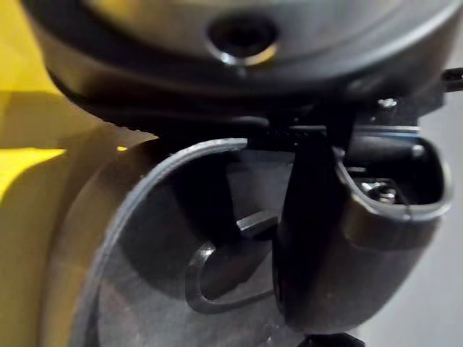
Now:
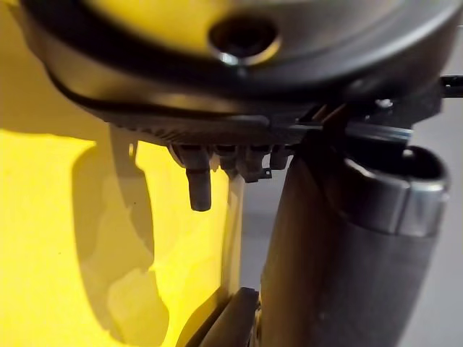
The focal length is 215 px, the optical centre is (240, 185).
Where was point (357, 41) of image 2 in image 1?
moved
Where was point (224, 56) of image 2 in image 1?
moved
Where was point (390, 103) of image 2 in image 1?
moved
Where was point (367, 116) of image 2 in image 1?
on the gripper
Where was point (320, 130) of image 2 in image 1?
on the gripper
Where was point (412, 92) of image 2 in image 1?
on the gripper
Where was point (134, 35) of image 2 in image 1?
on the gripper
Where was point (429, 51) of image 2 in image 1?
on the gripper
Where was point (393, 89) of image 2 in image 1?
on the gripper
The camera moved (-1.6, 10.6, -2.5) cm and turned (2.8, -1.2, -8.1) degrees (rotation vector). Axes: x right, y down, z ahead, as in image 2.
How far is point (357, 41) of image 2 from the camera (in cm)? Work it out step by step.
Match in image 1: it moved, so can't triangulate
Estimated depth ≈ 4.2 cm
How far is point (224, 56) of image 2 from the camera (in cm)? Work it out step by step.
Match in image 1: it moved, so can't triangulate
Estimated depth ≈ 4.4 cm
